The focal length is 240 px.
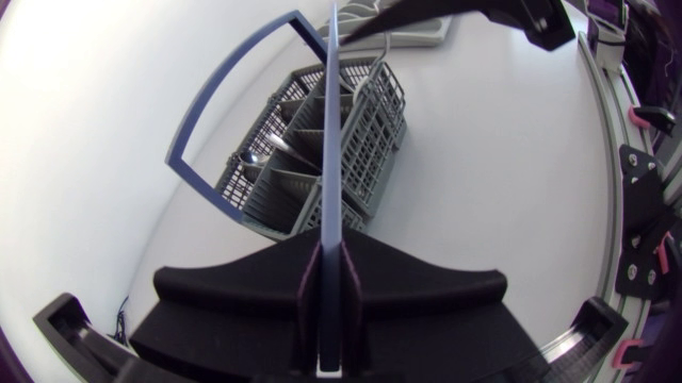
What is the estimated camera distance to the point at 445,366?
26 millimetres

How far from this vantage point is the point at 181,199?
565 mm

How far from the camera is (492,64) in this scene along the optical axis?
305mm

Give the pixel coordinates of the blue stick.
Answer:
[334,117]

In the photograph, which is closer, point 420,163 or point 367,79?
point 367,79

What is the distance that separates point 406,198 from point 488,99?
19.1 centimetres

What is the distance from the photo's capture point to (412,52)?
41.5cm

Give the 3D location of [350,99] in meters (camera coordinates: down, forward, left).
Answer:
(-0.080, 0.249, -0.020)

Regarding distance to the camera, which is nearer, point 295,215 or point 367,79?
point 367,79

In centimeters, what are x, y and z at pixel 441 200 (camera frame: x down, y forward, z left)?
(3.0, 24.9, -12.3)

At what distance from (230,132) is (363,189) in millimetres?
484

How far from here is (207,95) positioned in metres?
0.169

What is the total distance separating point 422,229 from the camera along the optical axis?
0.244 metres

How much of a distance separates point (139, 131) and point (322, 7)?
0.868 metres

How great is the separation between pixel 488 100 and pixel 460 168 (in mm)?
123

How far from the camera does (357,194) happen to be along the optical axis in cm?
24.3

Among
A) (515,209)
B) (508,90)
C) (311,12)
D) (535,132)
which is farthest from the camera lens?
(311,12)

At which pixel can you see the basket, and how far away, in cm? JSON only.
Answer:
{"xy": [375, 133], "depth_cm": 25.4}

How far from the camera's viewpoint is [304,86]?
1.136ft
